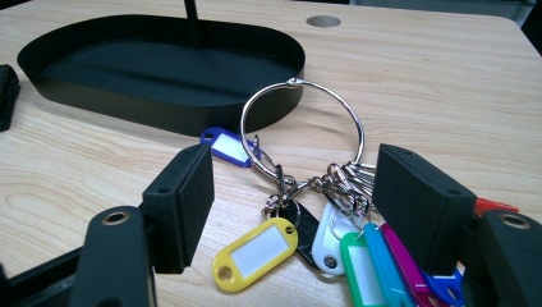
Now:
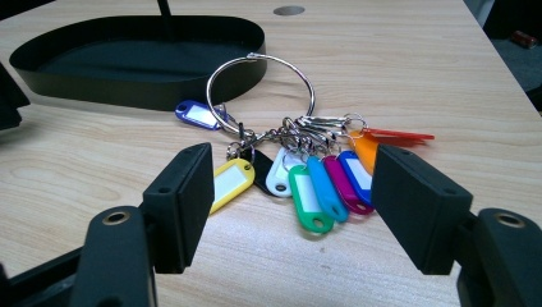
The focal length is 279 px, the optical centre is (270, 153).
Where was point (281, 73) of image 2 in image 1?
[320, 99]
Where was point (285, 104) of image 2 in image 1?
[327, 140]
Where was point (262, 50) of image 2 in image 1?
[302, 71]
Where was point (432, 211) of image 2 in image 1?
on the gripper
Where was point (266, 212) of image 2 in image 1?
[312, 294]
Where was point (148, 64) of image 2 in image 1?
[169, 73]
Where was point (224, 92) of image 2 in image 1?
[257, 120]
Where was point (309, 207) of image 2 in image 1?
[370, 297]
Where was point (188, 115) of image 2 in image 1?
[215, 145]
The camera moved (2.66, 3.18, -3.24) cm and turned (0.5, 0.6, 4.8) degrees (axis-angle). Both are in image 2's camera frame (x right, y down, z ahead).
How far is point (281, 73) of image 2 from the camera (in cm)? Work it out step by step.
In image 1: (320, 99)
Lens distortion: small
Without the rotation = (320, 99) rotated by (-0.5, -0.6, -4.8) degrees = (312, 98)
Parallax in x = 312 - 281 = 31 px
Pixels from centre = 312 - 270 = 42 px
Depth = (focal length · move right - pixels from centre · move ahead) / parallax = (279 · 2.66 - 42 · (-3.24)) / 31 = (742.14 - (-136.08)) / 31 = 878.22 / 31 = 28.3 cm
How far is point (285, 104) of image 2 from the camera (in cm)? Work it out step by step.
In image 1: (327, 140)
Lens distortion: small
Without the rotation = (327, 140) rotated by (-0.5, -0.6, -4.8) degrees = (323, 138)
Parallax in x = 323 - 285 = 38 px
Pixels from centre = 323 - 270 = 53 px
Depth = (focal length · move right - pixels from centre · move ahead) / parallax = (279 · 2.66 - 53 · (-3.24)) / 38 = (742.14 - (-171.72)) / 38 = 913.86 / 38 = 24.0 cm
